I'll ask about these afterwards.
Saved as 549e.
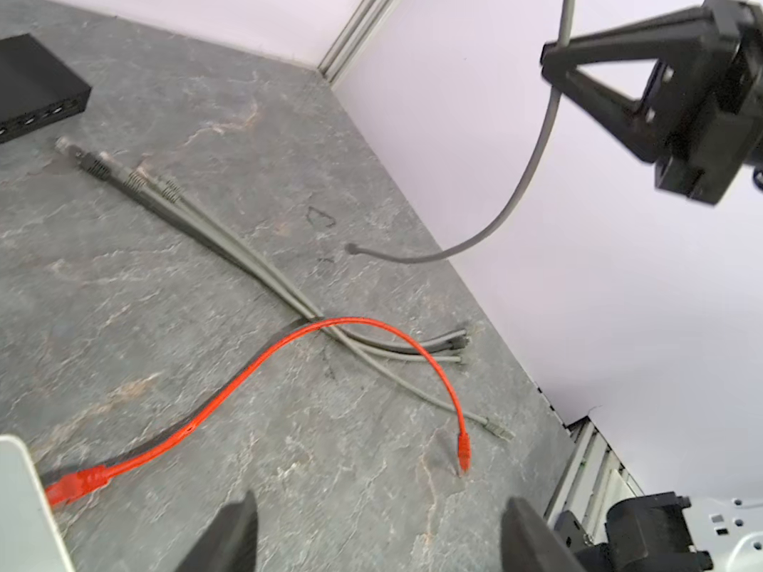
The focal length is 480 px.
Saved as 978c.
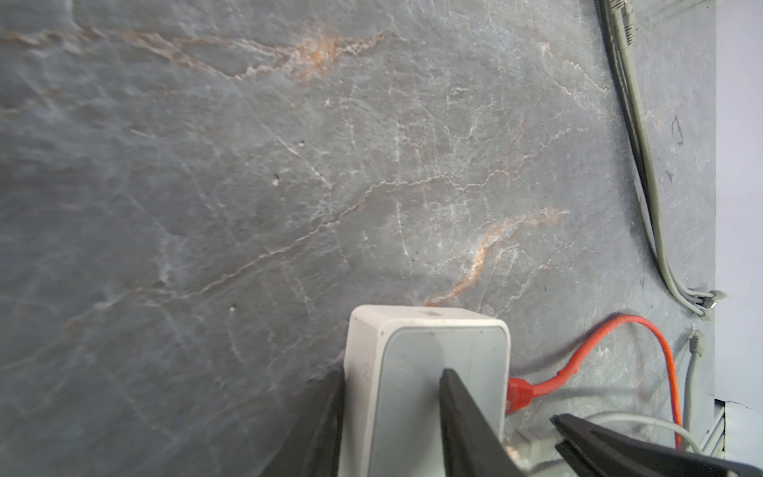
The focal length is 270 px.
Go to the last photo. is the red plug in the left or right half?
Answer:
right
